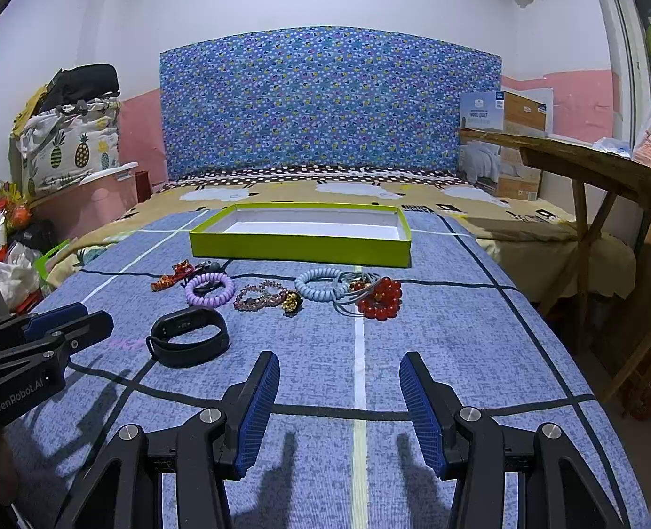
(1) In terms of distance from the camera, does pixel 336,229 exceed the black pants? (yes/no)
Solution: Not in this picture.
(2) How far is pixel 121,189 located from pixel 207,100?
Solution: 681 millimeters.
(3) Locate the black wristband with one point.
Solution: 187,335
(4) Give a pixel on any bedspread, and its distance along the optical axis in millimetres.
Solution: 457,356, 188 millimeters
